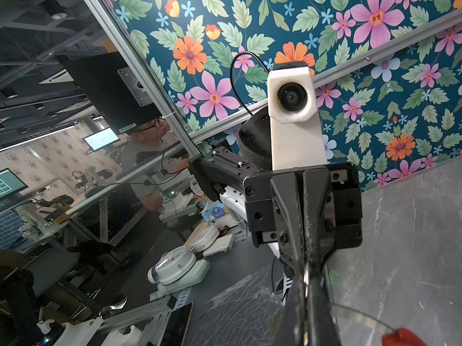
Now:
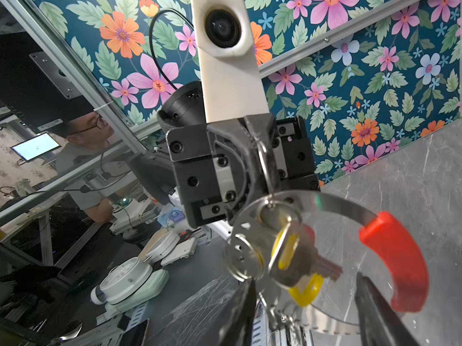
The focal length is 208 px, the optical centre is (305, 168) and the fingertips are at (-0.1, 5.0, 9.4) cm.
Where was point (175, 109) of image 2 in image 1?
[251, 130]
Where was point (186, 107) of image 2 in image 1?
[260, 130]
